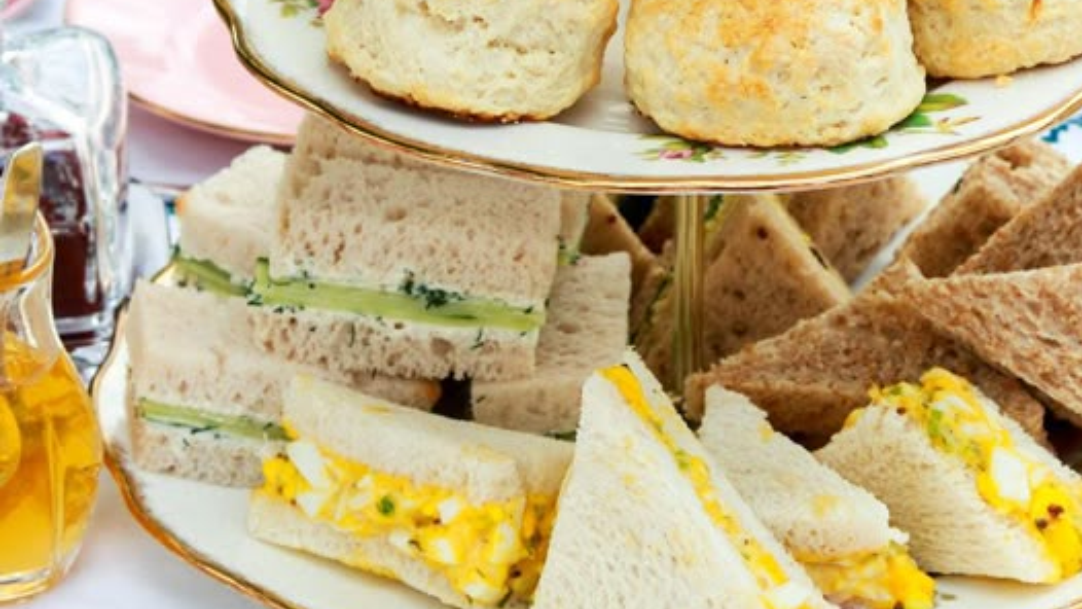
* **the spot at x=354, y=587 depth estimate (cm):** 99.4
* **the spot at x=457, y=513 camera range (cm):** 98.6
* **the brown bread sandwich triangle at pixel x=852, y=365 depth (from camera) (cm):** 104.3
